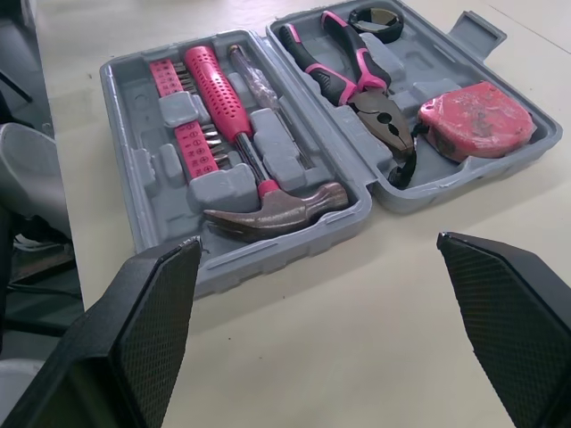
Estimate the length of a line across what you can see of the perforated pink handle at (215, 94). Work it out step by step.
Physical span ~ 2.1 cm
Edge pixels: (204, 100), (232, 87)
Span in the image = sqrt((232 - 204)**2 + (100 - 87)**2) = 31 px
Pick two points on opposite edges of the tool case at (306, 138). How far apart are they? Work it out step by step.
Physical span ~ 25.2 cm
Edge pixels: (122, 186), (511, 86)
Span in the image = sqrt((511 - 122)**2 + (186 - 86)**2) = 402 px
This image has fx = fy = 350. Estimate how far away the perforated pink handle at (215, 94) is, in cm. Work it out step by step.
Depth = focal length * physical span / span in the image = 350 * 2.1 / 31 = 23.7 cm
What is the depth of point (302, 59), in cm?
26.3
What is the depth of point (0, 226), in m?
0.281
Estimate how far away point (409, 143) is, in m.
0.211
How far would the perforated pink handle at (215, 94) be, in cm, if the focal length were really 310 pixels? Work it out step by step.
Depth = focal length * physical span / span in the image = 310 * 2.1 / 31 = 21.0 cm
